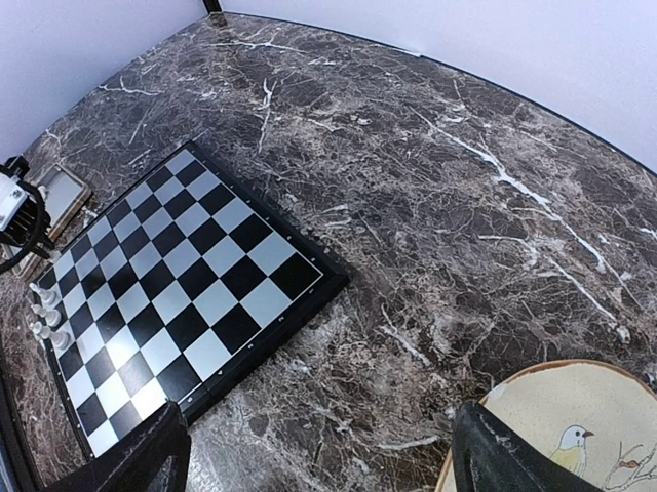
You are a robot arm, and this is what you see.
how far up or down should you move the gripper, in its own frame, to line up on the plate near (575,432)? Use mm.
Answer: Down by 107 millimeters
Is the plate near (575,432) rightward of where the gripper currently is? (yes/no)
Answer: Yes
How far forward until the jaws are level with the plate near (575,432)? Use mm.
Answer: 43 millimeters
